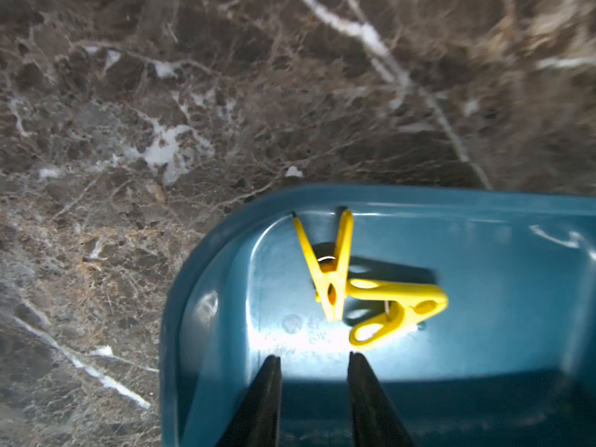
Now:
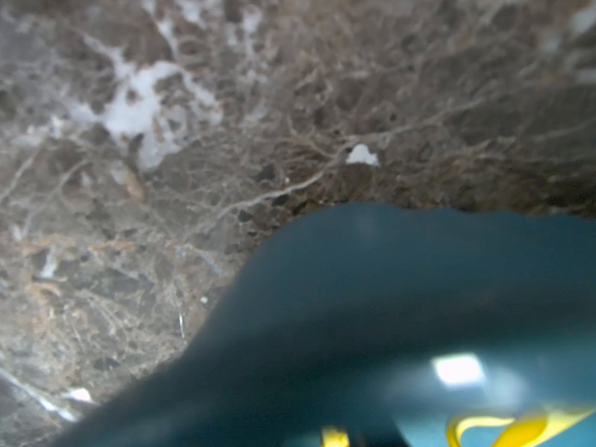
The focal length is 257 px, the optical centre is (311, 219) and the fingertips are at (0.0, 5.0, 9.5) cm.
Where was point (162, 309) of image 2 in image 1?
[172, 276]
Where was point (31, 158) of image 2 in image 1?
[96, 179]
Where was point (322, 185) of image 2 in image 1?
[273, 189]
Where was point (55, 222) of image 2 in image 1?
[105, 219]
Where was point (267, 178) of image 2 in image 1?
[240, 186]
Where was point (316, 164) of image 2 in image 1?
[268, 177]
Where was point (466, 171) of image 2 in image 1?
[352, 178]
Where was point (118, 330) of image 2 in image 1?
[140, 294]
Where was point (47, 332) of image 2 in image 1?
[87, 299]
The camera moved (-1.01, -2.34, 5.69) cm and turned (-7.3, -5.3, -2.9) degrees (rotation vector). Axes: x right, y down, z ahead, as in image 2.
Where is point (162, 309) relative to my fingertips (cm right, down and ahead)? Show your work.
Match in image 1: (172, 276)
Lens distortion: small
With the camera's turn undone = (172, 276) rotated by (7.3, 5.3, 2.9) degrees = (202, 235)
Shift in y = 235 - 309 = -74 px
Pixels from centre = 235 - 219 = 16 px
Depth = (focal length · move down - pixels from centre · move ahead) / shift = (257 · (-2.34) - 16 · 5.69) / (-74) = (-601.38 - 91.04) / (-74) = -692.42 / (-74) = 9.4 cm
Right of the camera ≈ -5.4 cm
Down from the camera ≈ 3.1 cm
From the fingertips = (right, down, depth) - fingertips = (-5.4, 3.1, 9.4) - (0.0, 5.0, 9.5) = (-5.4, -1.9, -0.1) cm
Between the fingers? no
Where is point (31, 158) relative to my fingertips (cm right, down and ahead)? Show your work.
Match in image 1: (96, 179)
Lens distortion: small
With the camera's turn undone = (96, 179) rotated by (7.3, 5.3, 2.9) degrees = (131, 139)
Shift in x = 131 - 31 = 100 px
Pixels from centre = 131 - 311 = -180 px
Depth = (focal length · move right - pixels from centre · move ahead) / shift = (257 · (-1.01) - (-180) · 5.69) / 100 = (-259.57 - (-1024.2)) / 100 = 764.63 / 100 = 7.6 cm
Right of the camera = (x - centre x) · depth / focal length = (31 - 311) · 7.6 / 257 = -8.3 cm
Down from the camera = (y - centre y) · depth / focal length = (158 - 219) · 7.6 / 257 = -1.8 cm
From the fingertips = (right, down, depth) - fingertips = (-8.3, -1.8, 7.6) - (0.0, 5.0, 9.5) = (-8.3, -6.8, -1.9) cm
Between the fingers? no
